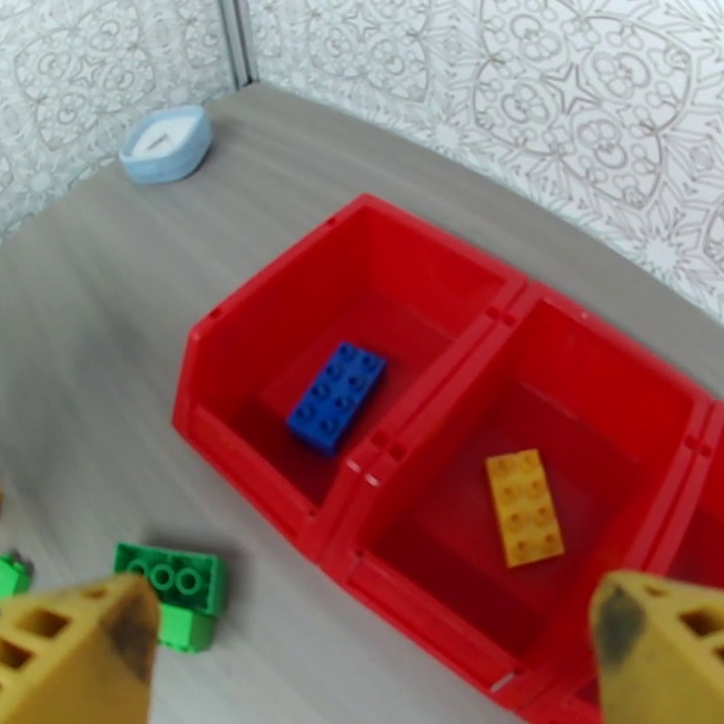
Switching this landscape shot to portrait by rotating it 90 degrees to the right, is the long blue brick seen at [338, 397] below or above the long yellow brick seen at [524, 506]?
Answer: above
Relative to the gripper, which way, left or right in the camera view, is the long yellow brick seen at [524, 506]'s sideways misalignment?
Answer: right
